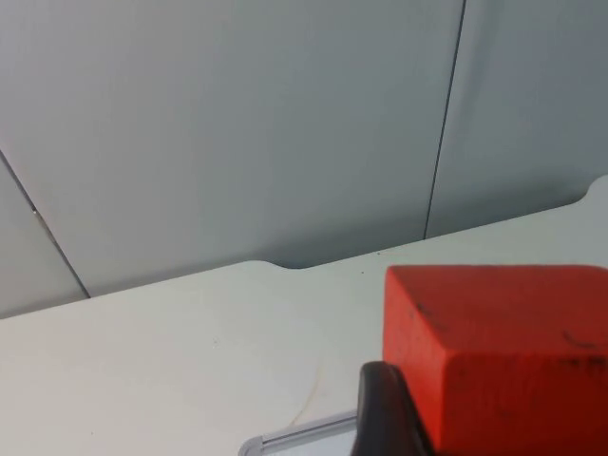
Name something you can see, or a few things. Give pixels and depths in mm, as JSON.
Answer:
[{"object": "red cube", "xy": [498, 356], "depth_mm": 81}]

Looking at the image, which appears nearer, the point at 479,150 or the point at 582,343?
the point at 582,343

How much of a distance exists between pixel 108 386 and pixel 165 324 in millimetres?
85

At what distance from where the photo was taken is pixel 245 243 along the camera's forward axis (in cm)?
67.8

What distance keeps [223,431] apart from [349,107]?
32.8 centimetres

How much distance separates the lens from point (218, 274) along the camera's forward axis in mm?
679

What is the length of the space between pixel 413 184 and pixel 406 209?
4.1cm

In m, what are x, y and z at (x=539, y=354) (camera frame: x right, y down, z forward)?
(0.032, 0.016, 0.080)

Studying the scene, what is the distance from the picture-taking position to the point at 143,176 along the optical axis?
565mm

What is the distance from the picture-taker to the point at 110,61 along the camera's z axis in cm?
46.5

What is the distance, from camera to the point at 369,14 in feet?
1.603

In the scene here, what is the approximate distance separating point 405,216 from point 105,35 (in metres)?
0.395

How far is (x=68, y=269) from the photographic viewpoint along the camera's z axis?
639 millimetres

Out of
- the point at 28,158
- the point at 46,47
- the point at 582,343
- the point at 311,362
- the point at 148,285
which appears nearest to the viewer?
the point at 582,343

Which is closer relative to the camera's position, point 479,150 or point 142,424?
point 142,424

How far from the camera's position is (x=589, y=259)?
651mm

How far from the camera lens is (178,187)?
58.6 cm

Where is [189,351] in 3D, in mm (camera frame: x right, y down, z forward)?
(-123, 118, 610)
